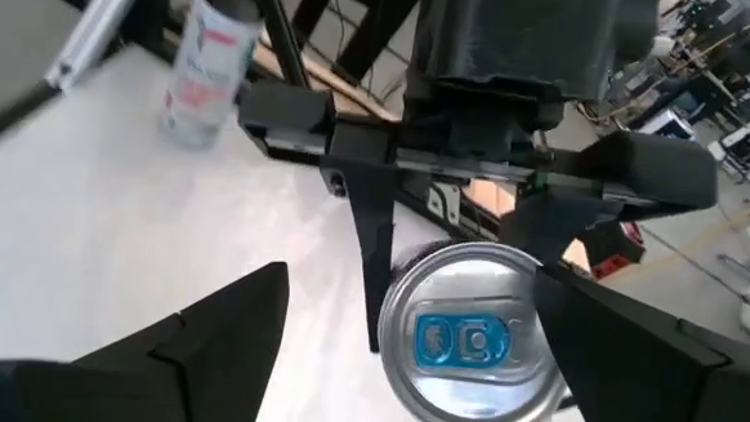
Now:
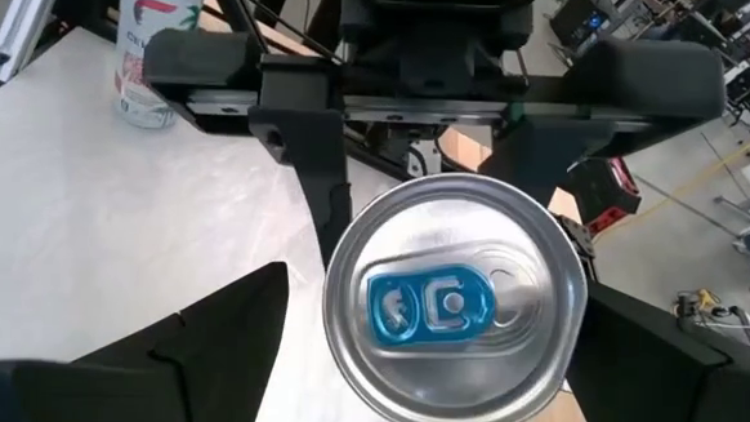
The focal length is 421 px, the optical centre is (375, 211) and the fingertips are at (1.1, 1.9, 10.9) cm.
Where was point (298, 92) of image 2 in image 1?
[362, 144]
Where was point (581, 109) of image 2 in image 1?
[595, 183]
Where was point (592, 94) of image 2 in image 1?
[606, 172]
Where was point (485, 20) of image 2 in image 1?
[525, 108]
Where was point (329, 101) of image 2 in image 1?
[387, 154]
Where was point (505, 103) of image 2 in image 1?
[532, 170]
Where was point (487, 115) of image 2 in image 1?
[515, 178]
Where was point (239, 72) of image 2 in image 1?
[317, 124]
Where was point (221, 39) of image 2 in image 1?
[306, 94]
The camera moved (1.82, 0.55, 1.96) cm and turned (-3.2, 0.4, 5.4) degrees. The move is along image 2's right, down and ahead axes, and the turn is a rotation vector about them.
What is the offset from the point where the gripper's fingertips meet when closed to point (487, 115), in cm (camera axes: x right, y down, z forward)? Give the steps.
In image 1: (515, 178)
Lens distortion: small
With the camera's turn undone = (515, 178) rotated by (3.2, -0.4, -5.4) degrees = (508, 141)
Shift in y = 141 - 115 = 26 px
Pixels from centre = 141 - 211 = -70 px
Depth = (focal length * move down - pixels from centre * move ahead) / shift = (421 * 0.55 - (-70) * 1.96) / 26 = (231.55 - (-137.2)) / 26 = 368.75 / 26 = 14.2 cm
Right of the camera = (x - centre x) * depth / focal length = (487 - 375) * 14.2 / 421 = 3.8 cm
Down from the camera = (y - centre y) * depth / focal length = (115 - 211) * 14.2 / 421 = -3.2 cm
From the fingertips = (right, down, depth) - fingertips = (3.8, -3.2, 14.2) - (1.1, 1.9, 10.9) = (2.7, -5.1, 3.3) cm
Is that point where the fingertips would close? no
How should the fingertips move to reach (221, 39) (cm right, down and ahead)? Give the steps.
In image 1: (306, 94)
Lens distortion: small
With the camera's turn undone = (306, 94) rotated by (3.2, -0.4, -5.4) degrees = (290, 75)
Shift in x = 290 - 221 = 69 px
Pixels from centre = 290 - 375 = -85 px
Depth = (focal length * move right - pixels from centre * move ahead) / shift = (421 * 1.82 - (-85) * 1.96) / 69 = (766.22 - (-166.6)) / 69 = 932.82 / 69 = 13.5 cm
Right of the camera = (x - centre x) * depth / focal length = (221 - 375) * 13.5 / 421 = -4.9 cm
Down from the camera = (y - centre y) * depth / focal length = (39 - 211) * 13.5 / 421 = -5.5 cm
From the fingertips = (right, down, depth) - fingertips = (-4.9, -5.5, 13.5) - (1.1, 1.9, 10.9) = (-6.0, -7.4, 2.6) cm
Is that point where the fingertips would close? no
